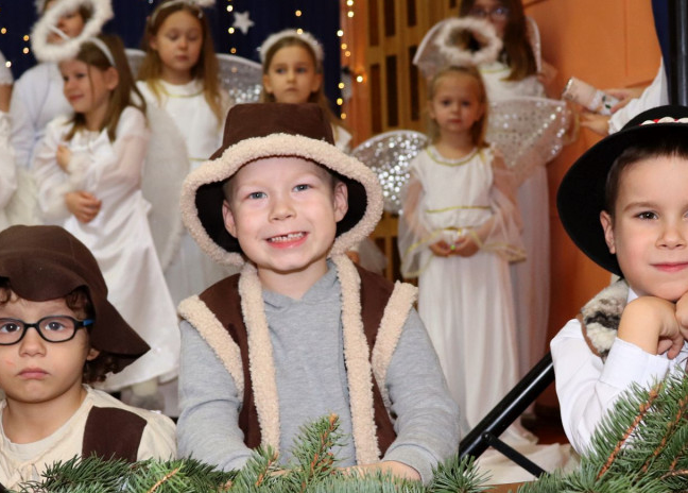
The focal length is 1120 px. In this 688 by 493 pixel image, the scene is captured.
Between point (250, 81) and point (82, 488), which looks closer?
point (82, 488)

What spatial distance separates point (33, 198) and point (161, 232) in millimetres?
629

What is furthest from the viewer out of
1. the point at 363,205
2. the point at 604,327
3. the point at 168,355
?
the point at 168,355

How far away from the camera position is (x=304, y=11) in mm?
6966

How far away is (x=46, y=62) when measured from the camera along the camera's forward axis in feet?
18.6

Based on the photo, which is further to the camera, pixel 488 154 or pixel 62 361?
pixel 488 154

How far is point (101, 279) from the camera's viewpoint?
2.02m

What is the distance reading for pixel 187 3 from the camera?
18.0 ft

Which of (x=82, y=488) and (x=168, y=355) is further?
(x=168, y=355)

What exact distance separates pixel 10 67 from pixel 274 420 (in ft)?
17.1

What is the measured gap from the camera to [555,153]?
557cm

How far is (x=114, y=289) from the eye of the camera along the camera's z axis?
4.91 meters

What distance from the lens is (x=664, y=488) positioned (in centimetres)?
88

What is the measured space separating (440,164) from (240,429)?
3.44 meters

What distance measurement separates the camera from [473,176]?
5.09 meters

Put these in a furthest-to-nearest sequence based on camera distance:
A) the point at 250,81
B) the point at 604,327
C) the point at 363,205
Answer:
the point at 250,81 > the point at 363,205 > the point at 604,327

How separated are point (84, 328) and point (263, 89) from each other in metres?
3.61

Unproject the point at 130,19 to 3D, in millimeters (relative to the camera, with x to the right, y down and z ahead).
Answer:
(-1290, -1365, 6807)

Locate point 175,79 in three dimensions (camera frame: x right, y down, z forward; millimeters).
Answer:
(-824, -818, 5520)

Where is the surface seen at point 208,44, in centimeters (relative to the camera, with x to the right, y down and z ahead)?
(-66, -99, 554)

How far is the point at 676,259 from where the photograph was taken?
1.70 metres

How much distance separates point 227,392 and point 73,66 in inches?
143

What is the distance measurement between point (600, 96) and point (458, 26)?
2310 millimetres
